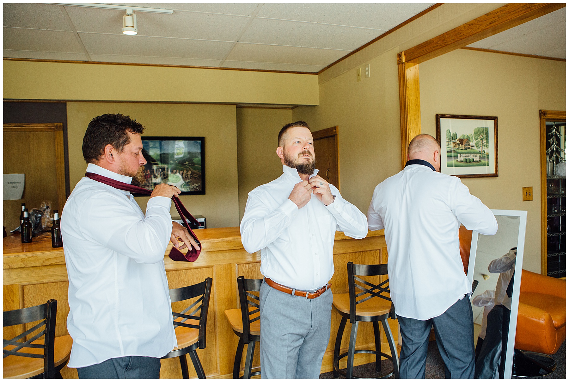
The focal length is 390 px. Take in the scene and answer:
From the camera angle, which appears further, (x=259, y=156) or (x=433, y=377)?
(x=259, y=156)

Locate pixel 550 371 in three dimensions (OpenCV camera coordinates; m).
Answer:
(1.92, 1.30, 2.82)

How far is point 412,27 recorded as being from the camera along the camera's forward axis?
3.26m

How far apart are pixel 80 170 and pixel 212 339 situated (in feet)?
10.6

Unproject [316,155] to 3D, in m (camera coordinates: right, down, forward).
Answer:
(0.43, -0.48, 5.30)

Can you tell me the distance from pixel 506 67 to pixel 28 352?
15.4 ft

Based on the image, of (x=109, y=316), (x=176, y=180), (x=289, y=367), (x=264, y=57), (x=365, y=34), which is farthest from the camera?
(x=176, y=180)

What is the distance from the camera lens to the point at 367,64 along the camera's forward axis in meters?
3.93

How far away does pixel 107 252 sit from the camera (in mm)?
1438

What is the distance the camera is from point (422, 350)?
7.12 ft

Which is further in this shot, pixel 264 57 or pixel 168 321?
pixel 264 57

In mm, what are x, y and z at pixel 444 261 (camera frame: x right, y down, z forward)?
(852, 377, 2084)

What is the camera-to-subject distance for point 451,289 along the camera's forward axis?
6.75 feet

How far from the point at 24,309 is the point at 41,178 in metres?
3.84

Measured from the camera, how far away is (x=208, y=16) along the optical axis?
10.3ft

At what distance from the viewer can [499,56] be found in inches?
159

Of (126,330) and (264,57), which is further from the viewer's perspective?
(264,57)

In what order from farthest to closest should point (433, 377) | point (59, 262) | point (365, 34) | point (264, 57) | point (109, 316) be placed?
point (264, 57), point (365, 34), point (433, 377), point (59, 262), point (109, 316)

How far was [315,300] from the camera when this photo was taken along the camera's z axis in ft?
6.03

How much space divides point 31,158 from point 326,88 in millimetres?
3794

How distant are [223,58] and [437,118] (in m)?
2.36

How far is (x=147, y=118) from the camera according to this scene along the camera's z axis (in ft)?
16.8

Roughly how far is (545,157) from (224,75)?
12.5 feet
